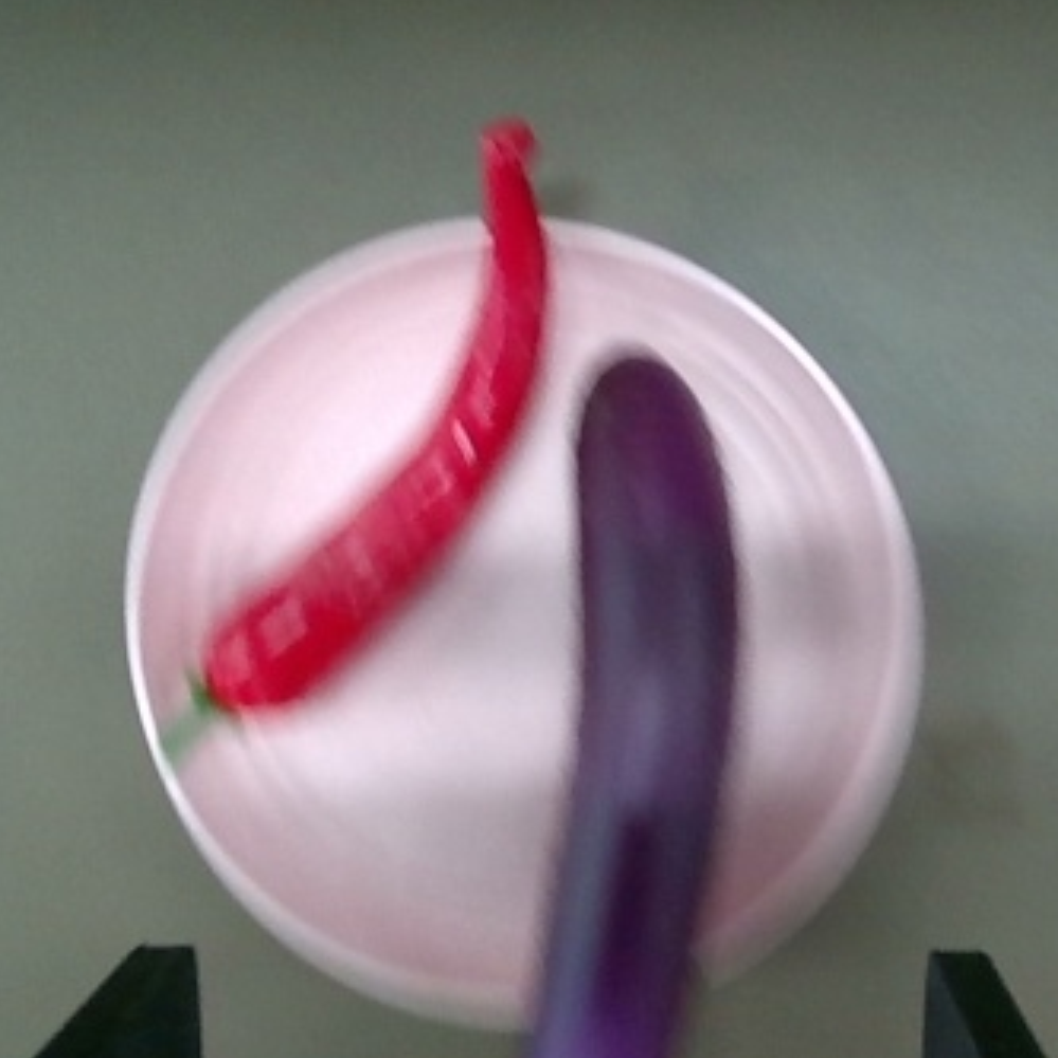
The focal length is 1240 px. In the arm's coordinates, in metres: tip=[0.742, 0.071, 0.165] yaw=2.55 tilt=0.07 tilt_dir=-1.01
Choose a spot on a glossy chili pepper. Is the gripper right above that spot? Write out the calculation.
Glossy chili pepper: at (312, 614)
Spot straight below the gripper: (627, 770)
Gap right in the picture ≈ -0.080 m
Gap up in the picture ≈ 0.029 m
Picture right, in the arm's axes = (cos(yaw), sin(yaw)) = (cos(2.55), sin(2.55)) = (-0.830, 0.558)
Picture up, in the arm's axes = (-sin(yaw), cos(yaw)) = (-0.558, -0.830)
Move = gap right × picture right + gap up × picture up = -0.080 × (-0.830, 0.558) + 0.029 × (-0.558, -0.830) = (0.050, -0.069) m
Goal = tip + move = (0.742, 0.071) + (0.050, -0.069) = (0.792, 0.002) m
Length of the move = √(0.050² + (-0.069)²) = 0.085 m
Lined up (within 0.02 m)? 0.085 ≥ 0.02, so no
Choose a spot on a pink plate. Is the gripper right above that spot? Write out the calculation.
Pink plate: at (376, 821)
Spot straight below the gripper: (627, 770)
Gap right in the picture ≈ -0.073 m
Gap up in the picture ≈ -0.030 m
Picture right, in the arm's axes = (cos(yaw), sin(yaw)) = (cos(2.55), sin(2.55)) = (-0.830, 0.558)
Picture up, in the arm's axes = (-sin(yaw), cos(yaw)) = (-0.558, -0.830)
Move = gap right × picture right + gap up × picture up = -0.073 × (-0.830, 0.558) + (-0.030) × (-0.558, -0.830) = (0.077, -0.016) m
Goal = tip + move = (0.742, 0.071) + (0.077, -0.016) = (0.819, 0.055) m
Length of the move = √(0.077² + (-0.016)²) = 0.079 m
Lined up (within 0.02 m)? 0.079 ≥ 0.02, so no
